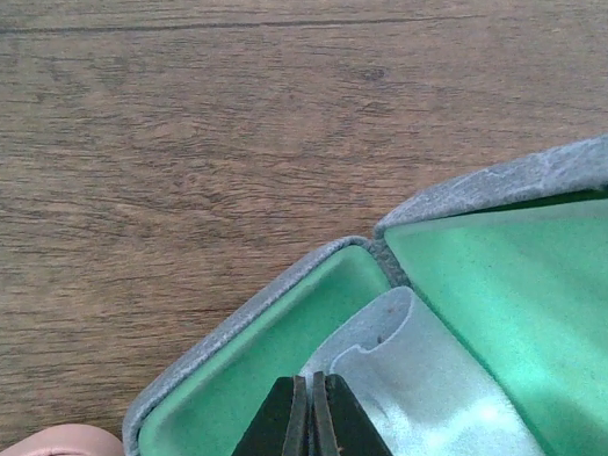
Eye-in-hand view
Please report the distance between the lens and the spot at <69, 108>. Approximately 10.6 cm.
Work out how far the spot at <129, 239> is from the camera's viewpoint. It's roughly 10.9 cm from the lens.
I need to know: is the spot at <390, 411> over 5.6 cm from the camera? Yes.
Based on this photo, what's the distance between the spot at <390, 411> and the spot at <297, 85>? That's roughly 8.2 cm.
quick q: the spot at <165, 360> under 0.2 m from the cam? Yes.
